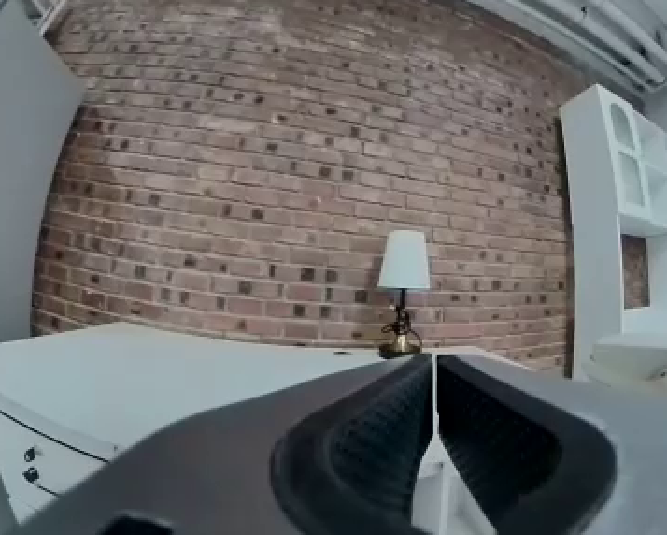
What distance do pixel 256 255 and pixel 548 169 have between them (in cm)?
128.6

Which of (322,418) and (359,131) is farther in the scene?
(359,131)

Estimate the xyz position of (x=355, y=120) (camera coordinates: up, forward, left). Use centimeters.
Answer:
(52.6, 94.4, -5.9)

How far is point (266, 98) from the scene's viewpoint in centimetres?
92.5

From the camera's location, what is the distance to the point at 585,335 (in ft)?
2.80

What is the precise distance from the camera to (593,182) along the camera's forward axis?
79.5cm

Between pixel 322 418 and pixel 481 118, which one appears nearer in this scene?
pixel 322 418

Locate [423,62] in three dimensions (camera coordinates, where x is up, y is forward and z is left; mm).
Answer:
(872, 967, -332)

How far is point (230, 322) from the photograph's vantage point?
35.72 inches

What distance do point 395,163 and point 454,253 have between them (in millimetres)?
398

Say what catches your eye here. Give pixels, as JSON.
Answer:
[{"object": "table", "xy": [109, 373]}]

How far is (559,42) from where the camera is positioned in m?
1.02

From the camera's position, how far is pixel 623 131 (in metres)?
0.72

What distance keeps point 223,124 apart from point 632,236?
205.9cm

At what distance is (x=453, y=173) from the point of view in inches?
37.93

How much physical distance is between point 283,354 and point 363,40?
3.924ft

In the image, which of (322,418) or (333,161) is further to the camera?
(333,161)

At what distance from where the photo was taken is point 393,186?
0.95 metres
